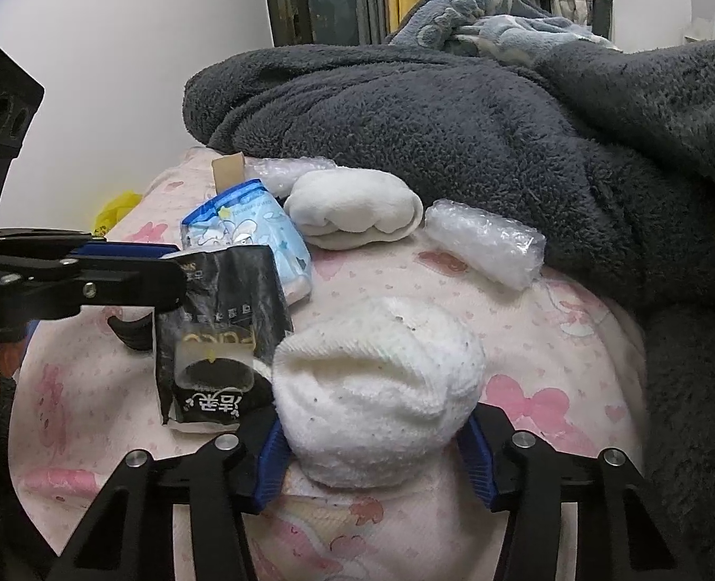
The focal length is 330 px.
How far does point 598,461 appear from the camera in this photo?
58 mm

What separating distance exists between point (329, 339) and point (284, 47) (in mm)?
378

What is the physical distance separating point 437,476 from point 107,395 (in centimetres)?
15.6

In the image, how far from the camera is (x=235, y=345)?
0.367ft

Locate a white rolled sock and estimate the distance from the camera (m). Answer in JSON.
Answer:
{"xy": [376, 392], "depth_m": 0.075}

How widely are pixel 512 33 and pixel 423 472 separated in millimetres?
544

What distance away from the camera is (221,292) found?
0.397ft

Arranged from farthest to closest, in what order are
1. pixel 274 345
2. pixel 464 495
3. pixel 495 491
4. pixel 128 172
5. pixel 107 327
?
pixel 128 172, pixel 107 327, pixel 274 345, pixel 464 495, pixel 495 491

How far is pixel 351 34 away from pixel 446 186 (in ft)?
8.449

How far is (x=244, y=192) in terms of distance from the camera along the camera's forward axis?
0.533ft

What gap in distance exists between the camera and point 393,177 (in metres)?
0.179

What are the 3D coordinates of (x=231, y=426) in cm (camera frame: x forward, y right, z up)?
(10.6, -4.7, -5.0)

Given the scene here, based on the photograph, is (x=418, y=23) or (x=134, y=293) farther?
(x=418, y=23)

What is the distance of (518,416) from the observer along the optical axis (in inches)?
4.14

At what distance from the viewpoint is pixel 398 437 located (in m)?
0.074

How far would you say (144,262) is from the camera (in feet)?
0.332

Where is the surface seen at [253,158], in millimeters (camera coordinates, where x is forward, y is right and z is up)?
(301, -107, 135)

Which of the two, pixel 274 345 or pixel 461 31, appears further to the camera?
pixel 461 31
